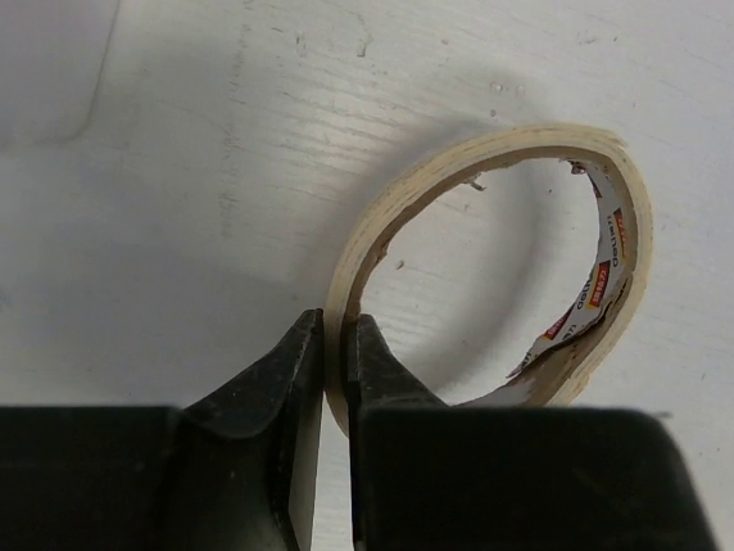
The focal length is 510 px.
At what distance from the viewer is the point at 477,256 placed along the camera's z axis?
16.4 centimetres

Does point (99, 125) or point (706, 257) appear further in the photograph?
point (706, 257)

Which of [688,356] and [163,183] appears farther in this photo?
[688,356]

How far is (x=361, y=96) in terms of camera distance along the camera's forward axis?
0.143 metres

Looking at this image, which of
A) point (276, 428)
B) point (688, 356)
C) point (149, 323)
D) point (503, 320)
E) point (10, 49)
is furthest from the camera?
point (688, 356)

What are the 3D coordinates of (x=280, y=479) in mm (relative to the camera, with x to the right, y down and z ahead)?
(-13, 32, 78)

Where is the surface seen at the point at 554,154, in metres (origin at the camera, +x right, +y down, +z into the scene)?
(0.048, -0.031, 0.130)

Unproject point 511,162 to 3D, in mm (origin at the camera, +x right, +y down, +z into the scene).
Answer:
(38, -30, 132)

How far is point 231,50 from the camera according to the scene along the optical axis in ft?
0.434

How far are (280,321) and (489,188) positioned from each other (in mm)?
77

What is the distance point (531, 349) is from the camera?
161 millimetres

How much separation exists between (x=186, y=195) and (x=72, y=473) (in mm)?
118

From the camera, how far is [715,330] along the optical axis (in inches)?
7.62

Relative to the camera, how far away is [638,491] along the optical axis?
0.031m

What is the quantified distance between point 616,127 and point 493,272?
61 mm

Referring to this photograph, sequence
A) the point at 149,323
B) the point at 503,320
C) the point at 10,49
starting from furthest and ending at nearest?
the point at 503,320, the point at 149,323, the point at 10,49

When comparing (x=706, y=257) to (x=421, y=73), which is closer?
(x=421, y=73)

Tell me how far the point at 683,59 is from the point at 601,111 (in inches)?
1.28

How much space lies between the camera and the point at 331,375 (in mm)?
138

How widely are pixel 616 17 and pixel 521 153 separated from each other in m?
0.065

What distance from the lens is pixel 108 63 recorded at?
12.7cm

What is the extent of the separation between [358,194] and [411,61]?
4.1 centimetres

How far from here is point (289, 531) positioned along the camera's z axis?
86 millimetres
